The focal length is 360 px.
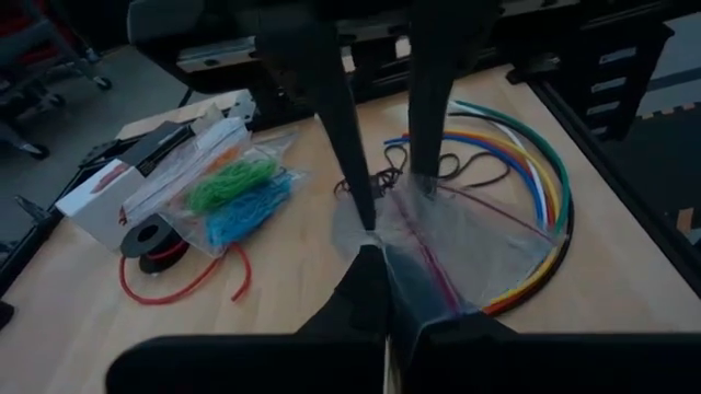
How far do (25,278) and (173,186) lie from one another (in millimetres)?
281

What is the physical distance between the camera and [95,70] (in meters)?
3.803

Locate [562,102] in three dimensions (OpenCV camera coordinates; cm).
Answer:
(24.8, -11.5, 41.6)

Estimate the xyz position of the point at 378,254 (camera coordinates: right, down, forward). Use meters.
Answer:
(0.007, 0.015, 0.099)

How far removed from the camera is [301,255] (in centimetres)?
36.5

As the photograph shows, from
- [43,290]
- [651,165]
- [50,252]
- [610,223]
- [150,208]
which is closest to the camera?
[610,223]

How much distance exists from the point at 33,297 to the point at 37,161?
3153mm

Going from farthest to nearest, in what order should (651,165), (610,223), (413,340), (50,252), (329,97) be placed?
(651,165), (50,252), (610,223), (329,97), (413,340)

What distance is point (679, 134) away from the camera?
3.973ft

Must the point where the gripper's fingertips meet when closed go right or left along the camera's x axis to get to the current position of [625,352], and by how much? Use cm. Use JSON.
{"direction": "right", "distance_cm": 1.8}

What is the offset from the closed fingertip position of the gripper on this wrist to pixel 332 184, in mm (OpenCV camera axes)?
(-35, -38, 321)

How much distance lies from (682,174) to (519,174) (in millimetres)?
1139

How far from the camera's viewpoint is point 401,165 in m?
0.414

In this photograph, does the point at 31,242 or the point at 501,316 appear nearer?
the point at 501,316

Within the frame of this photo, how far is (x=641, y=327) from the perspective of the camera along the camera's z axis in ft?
0.773

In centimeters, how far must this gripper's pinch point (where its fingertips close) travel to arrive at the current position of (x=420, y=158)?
4.3

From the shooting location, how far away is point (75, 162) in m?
2.549

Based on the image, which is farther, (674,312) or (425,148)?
(674,312)

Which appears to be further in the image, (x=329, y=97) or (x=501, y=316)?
(x=501, y=316)

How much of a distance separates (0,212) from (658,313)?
3.277 meters

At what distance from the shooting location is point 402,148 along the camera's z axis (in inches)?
17.21

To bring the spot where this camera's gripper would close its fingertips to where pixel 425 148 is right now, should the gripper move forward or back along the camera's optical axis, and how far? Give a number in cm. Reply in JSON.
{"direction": "forward", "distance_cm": 2.0}

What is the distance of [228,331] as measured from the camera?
0.326 metres

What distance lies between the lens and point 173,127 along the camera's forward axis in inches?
19.57

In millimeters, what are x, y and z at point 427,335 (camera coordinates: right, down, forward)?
(13, 24, 63)

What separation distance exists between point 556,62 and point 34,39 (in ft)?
13.484

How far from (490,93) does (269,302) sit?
37.6 centimetres
